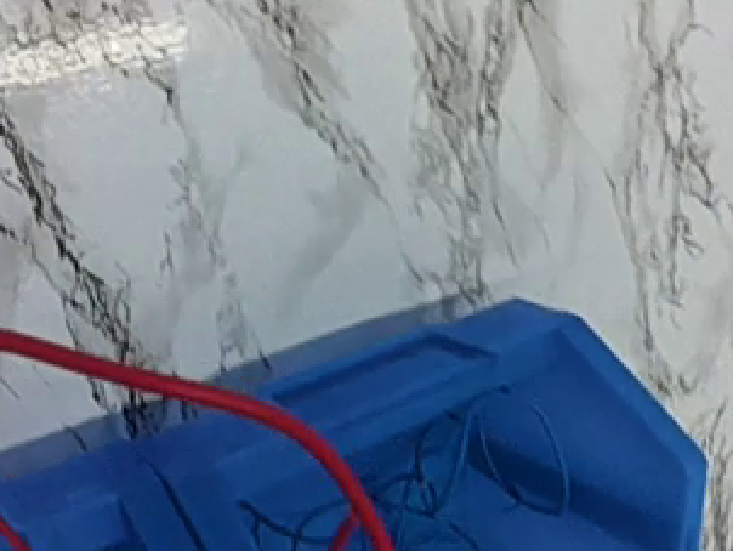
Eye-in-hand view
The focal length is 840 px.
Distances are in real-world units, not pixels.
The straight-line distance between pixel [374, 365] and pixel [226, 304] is 2.1 inches.
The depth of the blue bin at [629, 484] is 10.4 inches.
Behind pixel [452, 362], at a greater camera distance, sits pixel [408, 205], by 1.6 inches.
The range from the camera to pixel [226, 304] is 10.7 inches.
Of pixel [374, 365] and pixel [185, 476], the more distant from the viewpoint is pixel [374, 365].
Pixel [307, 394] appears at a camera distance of 9.9 inches.
